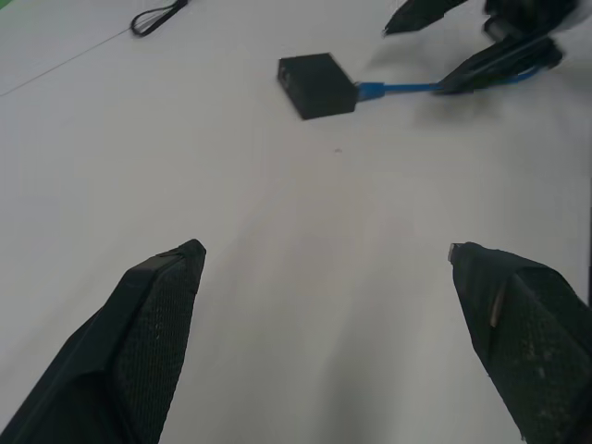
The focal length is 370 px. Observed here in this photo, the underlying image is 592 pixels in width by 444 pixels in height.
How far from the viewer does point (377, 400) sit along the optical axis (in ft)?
0.52

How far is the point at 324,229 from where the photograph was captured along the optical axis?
8.26 inches

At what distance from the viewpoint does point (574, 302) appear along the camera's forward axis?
65 mm

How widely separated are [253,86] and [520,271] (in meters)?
0.26

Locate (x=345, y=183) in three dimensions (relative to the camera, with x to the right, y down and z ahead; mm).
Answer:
(31, -26, 234)

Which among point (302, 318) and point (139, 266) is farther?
point (302, 318)

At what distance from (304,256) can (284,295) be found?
0.086 feet

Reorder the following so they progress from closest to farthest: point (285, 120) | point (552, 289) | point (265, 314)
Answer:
point (552, 289), point (265, 314), point (285, 120)

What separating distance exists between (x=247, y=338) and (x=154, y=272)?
0.308 feet

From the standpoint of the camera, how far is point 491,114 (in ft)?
0.95

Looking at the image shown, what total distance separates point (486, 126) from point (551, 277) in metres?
0.24

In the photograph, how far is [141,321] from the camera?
0.06m

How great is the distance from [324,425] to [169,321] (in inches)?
3.99

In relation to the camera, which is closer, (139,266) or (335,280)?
(139,266)

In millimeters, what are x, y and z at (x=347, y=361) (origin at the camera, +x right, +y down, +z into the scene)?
(23, 63, 166)

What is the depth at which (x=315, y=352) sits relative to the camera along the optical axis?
16.6cm

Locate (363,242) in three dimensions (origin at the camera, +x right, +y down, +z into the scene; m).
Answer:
(0.038, 0.011, 0.206)

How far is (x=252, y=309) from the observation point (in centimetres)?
17.1

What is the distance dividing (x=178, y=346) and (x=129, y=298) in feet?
0.07

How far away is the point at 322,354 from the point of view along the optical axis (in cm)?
16.6

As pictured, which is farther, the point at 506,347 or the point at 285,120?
the point at 285,120

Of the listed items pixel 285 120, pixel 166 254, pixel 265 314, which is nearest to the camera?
pixel 166 254

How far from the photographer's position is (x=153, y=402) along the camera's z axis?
0.222 feet
